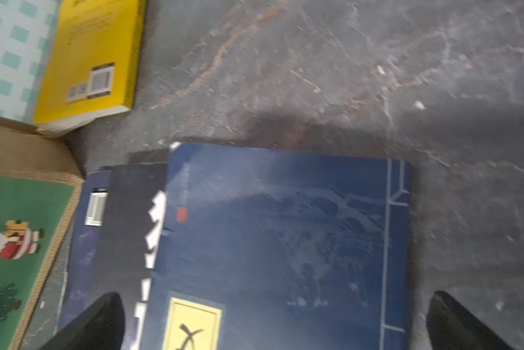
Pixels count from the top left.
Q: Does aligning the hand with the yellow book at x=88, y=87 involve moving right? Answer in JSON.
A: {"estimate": false}
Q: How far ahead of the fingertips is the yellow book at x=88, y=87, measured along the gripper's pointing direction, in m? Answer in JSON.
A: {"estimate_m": 0.28}
